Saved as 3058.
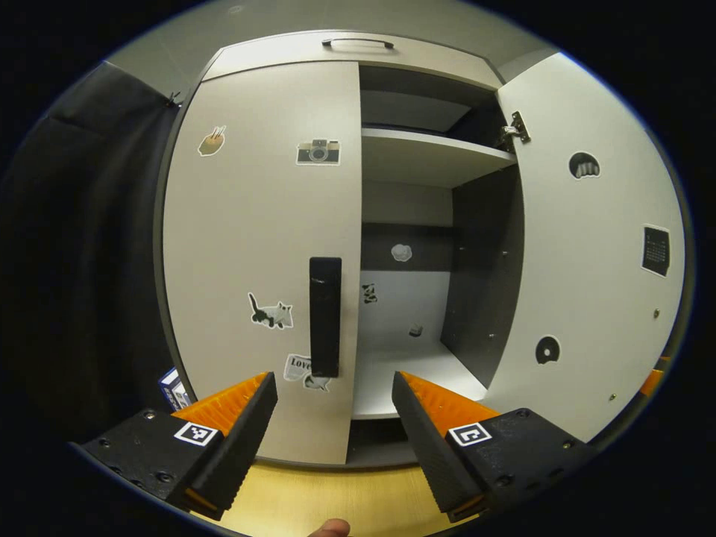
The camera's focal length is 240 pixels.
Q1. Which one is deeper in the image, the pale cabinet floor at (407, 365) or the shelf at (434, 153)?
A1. the pale cabinet floor

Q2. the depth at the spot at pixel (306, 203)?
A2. 24.0 centimeters

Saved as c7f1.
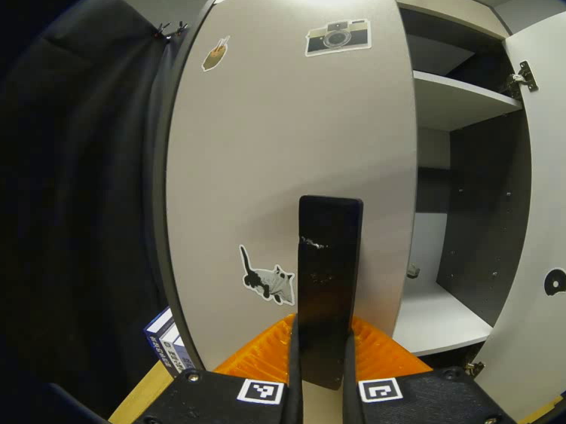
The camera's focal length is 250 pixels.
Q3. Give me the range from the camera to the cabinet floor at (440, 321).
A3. 32.9 centimeters

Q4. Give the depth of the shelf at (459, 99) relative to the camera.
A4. 24.5 centimeters

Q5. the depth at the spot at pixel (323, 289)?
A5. 10.7 centimeters

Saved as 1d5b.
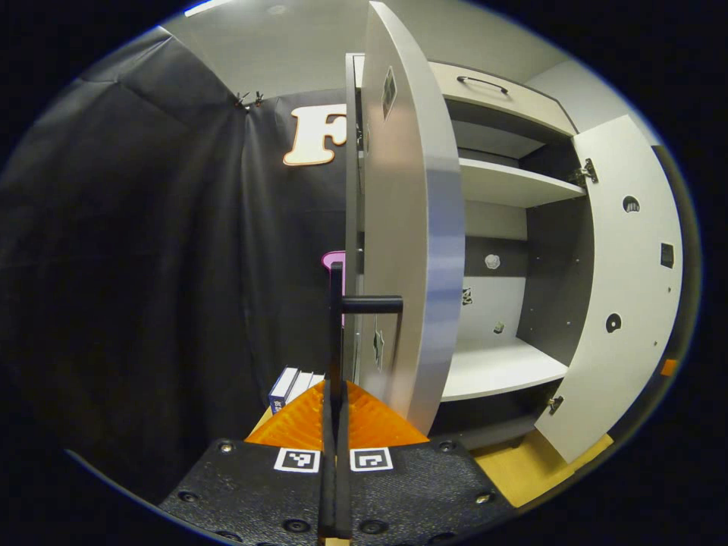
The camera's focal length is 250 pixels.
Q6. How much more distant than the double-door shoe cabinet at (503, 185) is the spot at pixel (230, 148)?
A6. 24.9 centimeters

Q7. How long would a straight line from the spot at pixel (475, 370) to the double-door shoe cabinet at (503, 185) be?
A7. 41.9 centimeters

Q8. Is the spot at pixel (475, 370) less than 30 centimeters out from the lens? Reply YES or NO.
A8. NO

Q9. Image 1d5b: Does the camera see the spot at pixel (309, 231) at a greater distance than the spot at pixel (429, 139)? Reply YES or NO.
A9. YES

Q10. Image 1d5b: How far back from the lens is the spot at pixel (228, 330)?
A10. 69.3 centimeters

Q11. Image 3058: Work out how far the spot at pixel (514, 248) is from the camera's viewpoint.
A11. 31.3 centimeters

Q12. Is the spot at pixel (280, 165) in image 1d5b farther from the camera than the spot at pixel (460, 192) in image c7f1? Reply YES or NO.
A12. YES

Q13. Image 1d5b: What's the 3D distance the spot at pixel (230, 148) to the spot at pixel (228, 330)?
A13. 71.1 centimeters

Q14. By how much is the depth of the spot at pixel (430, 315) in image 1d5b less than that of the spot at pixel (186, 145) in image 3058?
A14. 9.3 centimeters

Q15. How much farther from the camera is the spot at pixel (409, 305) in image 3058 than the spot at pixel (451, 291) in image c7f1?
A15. 17.4 centimeters

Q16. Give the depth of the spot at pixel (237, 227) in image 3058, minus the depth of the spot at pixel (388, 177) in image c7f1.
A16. 10.9 centimeters

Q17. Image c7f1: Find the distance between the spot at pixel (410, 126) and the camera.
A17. 12.2 centimeters

